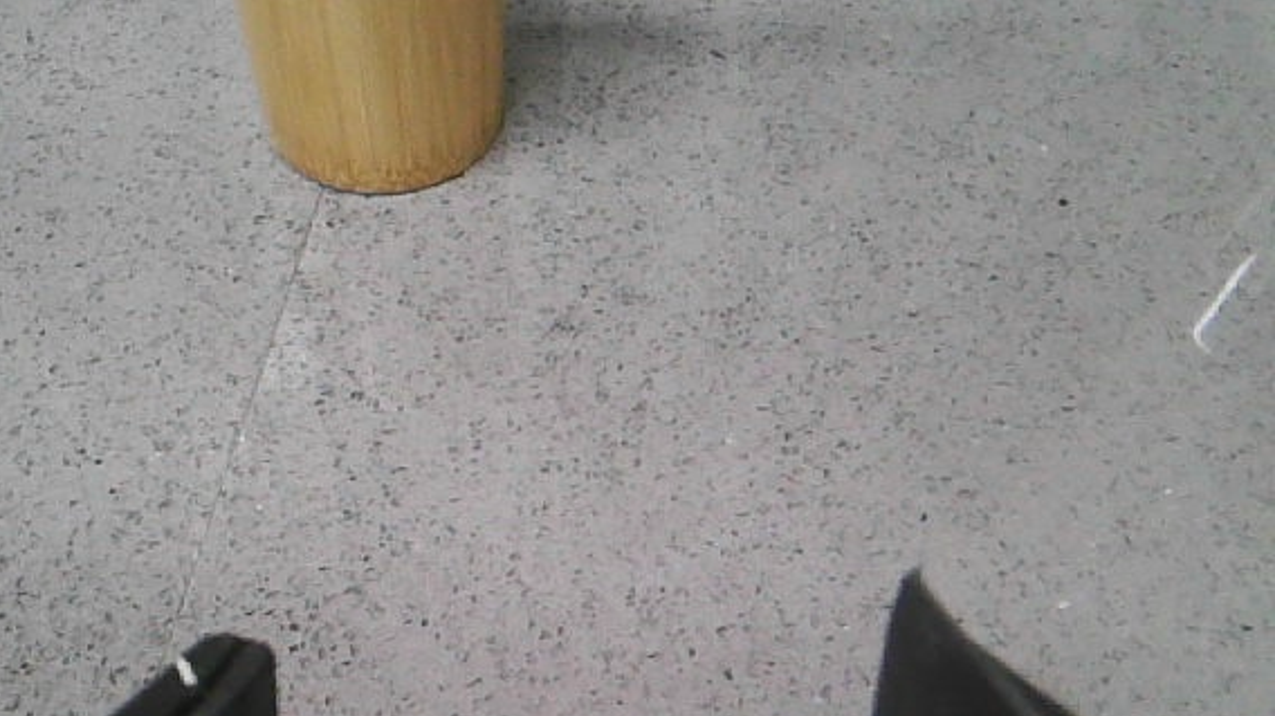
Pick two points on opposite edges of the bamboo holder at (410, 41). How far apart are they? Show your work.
Physical size ~ 7.4 cm
Endpoints: (248, 41), (501, 41)
Size in the image = 501 - 248 = 253 px
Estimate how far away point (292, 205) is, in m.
0.352
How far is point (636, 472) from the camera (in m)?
0.301
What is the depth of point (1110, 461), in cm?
30.5
